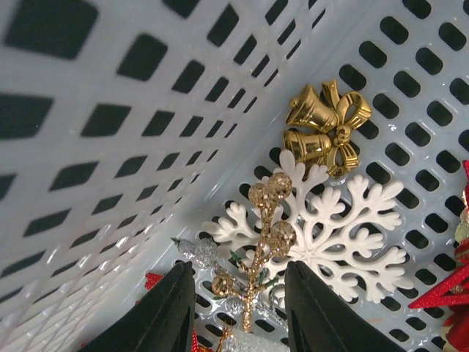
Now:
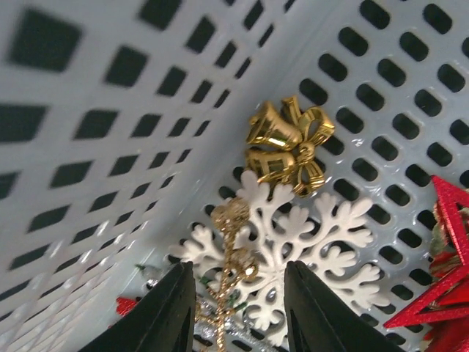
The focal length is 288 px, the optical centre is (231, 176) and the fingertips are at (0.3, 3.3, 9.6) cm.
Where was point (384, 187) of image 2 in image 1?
[414, 172]
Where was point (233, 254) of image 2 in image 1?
[269, 229]
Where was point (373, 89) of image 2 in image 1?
[410, 77]
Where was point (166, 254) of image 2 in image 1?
[199, 231]
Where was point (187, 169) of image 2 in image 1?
[225, 149]
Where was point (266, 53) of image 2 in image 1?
[315, 36]
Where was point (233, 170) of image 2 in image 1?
[270, 151]
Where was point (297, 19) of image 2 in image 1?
[346, 5]
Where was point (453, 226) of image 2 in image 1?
out of view
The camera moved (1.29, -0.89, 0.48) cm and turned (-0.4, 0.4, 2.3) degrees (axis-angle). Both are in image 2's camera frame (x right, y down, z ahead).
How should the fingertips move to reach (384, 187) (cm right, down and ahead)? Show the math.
In image 1: (414, 172)
Lens distortion: small
With the camera's turn undone = (414, 172) rotated by (0.4, -0.4, -2.3) degrees = (411, 163)
Parallax in x = 411 - 384 = 27 px
Pixels from centre = 411 - 231 = 180 px
Depth = (focal length * move right - pixels from centre * move ahead) / parallax = (288 * 1.29 - 180 * 0.48) / 27 = (371.52 - 86.4) / 27 = 285.12 / 27 = 10.6 cm
Right of the camera = (x - centre x) * depth / focal length = (384 - 231) * 10.6 / 288 = 5.6 cm
Down from the camera = (y - centre y) * depth / focal length = (187 - 176) * 10.6 / 288 = 0.4 cm
Offset = (right, down, depth) - fingertips = (5.6, 0.4, 10.6) - (0.3, 3.3, 9.6) = (5.3, -2.9, 1.0) cm
Between the fingers? no
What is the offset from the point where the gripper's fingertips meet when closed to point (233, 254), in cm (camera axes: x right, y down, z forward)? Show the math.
In image 1: (269, 229)
Lens distortion: small
With the camera's turn undone = (269, 229) rotated by (0.4, -0.4, -2.3) degrees = (269, 225)
Parallax in x = 269 - 233 = 36 px
Pixels from centre = 269 - 231 = 38 px
Depth = (focal length * move right - pixels from centre * move ahead) / parallax = (288 * 1.29 - 38 * 0.48) / 36 = (371.52 - 18.24) / 36 = 353.28 / 36 = 9.8 cm
Right of the camera = (x - centre x) * depth / focal length = (233 - 231) * 9.8 / 288 = 0.1 cm
Down from the camera = (y - centre y) * depth / focal length = (254 - 176) * 9.8 / 288 = 2.7 cm
Offset = (right, down, depth) - fingertips = (0.1, 2.7, 9.8) - (0.3, 3.3, 9.6) = (-0.2, -0.6, 0.2) cm
Between the fingers? maybe
